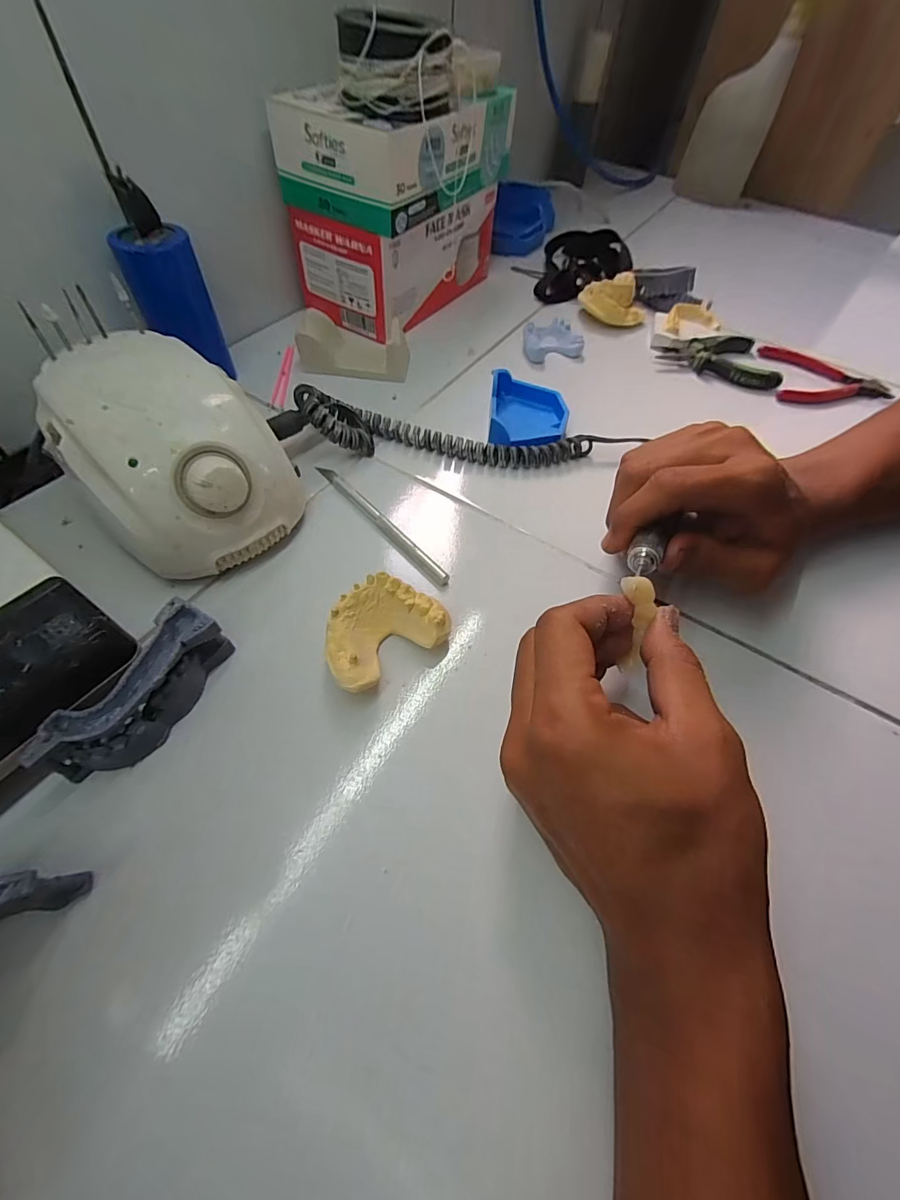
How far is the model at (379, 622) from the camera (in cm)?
24.4
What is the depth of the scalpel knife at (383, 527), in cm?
30.2
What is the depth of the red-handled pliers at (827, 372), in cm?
44.5
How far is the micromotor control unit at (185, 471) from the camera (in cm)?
26.9
